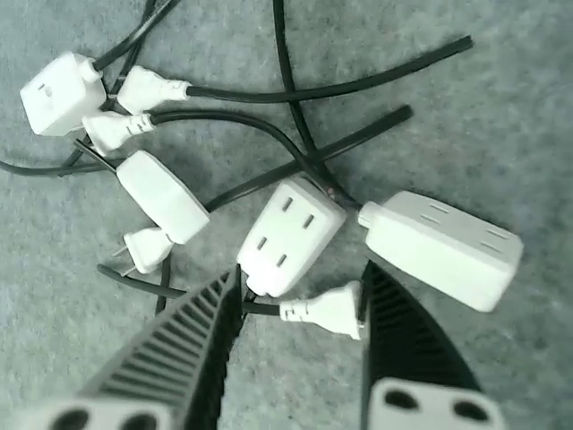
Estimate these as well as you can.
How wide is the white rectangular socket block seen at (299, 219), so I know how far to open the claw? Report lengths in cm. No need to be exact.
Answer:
Approximately 3 cm
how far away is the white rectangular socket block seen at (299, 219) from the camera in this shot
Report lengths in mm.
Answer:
Approximately 170 mm
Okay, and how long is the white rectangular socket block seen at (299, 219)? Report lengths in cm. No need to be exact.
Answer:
Approximately 5 cm
